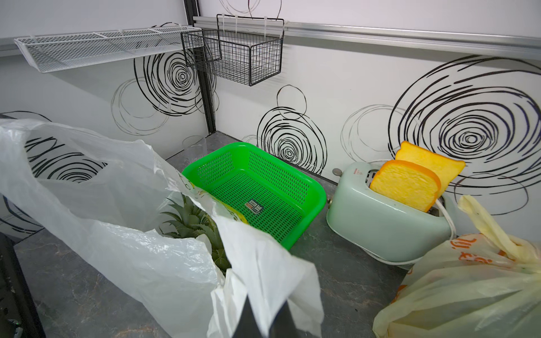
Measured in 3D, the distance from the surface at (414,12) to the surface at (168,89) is 77cm.
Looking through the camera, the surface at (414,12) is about 40cm away.
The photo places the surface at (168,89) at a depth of 74cm.
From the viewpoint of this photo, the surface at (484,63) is 38cm away.
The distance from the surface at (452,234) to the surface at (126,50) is 87cm.
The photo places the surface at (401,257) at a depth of 42cm.
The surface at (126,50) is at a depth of 53cm.
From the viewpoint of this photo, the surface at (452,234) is 35cm away.
